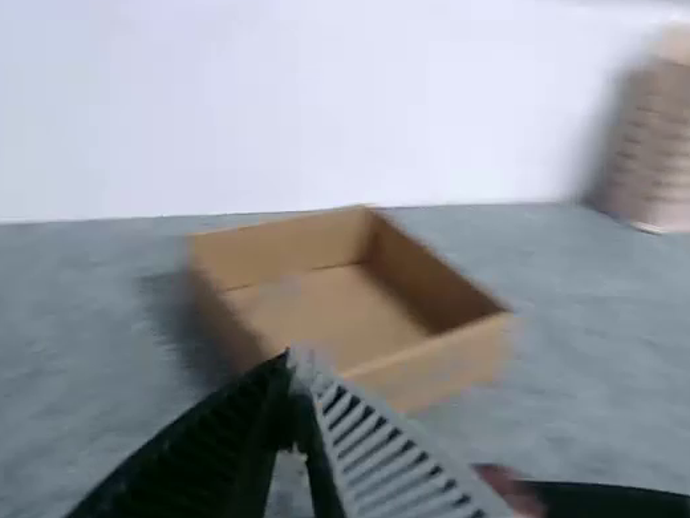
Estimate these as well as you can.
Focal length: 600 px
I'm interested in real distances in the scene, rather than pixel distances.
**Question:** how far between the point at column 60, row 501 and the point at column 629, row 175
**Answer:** Roughly 62.7 cm.

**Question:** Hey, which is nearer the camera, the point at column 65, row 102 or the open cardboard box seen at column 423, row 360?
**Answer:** The open cardboard box seen at column 423, row 360 is closer.

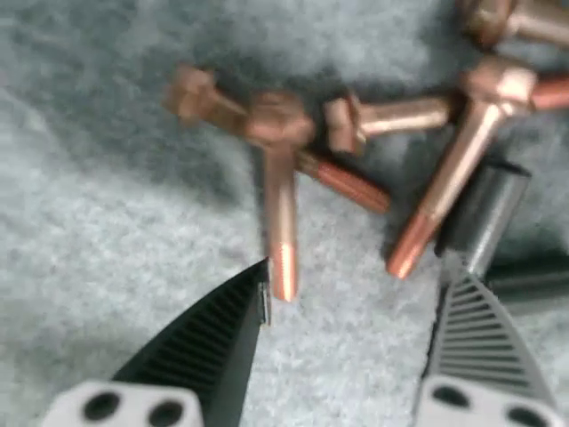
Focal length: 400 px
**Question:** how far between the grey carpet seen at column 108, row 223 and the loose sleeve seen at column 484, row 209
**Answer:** Roughly 12.3 cm.

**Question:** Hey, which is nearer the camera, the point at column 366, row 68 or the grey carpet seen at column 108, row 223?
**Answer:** The point at column 366, row 68 is closer.

